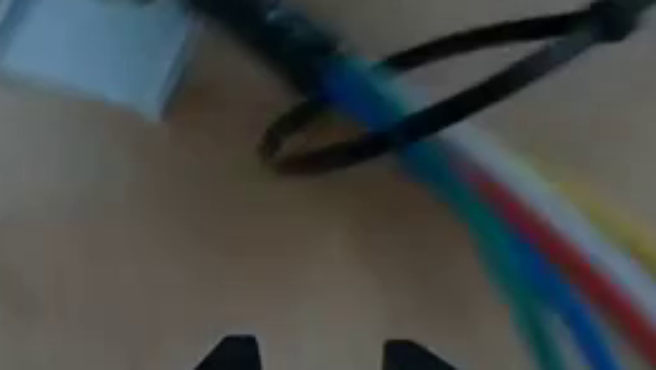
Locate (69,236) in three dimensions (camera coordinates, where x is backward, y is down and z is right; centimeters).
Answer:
(-18.7, 1.2, -6.1)

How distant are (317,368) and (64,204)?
0.071 m

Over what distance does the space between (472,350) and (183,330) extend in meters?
0.063

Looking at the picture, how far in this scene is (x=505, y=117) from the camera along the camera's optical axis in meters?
0.208

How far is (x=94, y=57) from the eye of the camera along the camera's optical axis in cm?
19.3

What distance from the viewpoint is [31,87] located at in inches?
7.86

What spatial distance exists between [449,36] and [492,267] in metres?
0.060

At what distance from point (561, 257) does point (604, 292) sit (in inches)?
0.46

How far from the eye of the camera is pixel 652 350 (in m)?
0.181

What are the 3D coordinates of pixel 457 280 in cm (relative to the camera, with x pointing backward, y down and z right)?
(-18.7, 2.1, 2.8)

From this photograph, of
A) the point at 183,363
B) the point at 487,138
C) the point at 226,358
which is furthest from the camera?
the point at 487,138

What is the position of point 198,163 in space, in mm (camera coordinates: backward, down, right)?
(-195, -5, -31)

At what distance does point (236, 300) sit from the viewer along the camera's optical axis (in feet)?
0.599

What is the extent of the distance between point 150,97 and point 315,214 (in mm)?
49

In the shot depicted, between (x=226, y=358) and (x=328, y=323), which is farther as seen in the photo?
(x=328, y=323)

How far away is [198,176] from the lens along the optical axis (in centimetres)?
19.4

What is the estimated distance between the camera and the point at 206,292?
0.183m

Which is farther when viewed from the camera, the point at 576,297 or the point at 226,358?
the point at 576,297

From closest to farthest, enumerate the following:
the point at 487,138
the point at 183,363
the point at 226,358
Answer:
1. the point at 226,358
2. the point at 183,363
3. the point at 487,138

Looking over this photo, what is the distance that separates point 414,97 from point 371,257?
0.043m

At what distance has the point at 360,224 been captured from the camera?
192 mm

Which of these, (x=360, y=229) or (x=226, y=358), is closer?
(x=226, y=358)

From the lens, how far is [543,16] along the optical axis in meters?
0.213
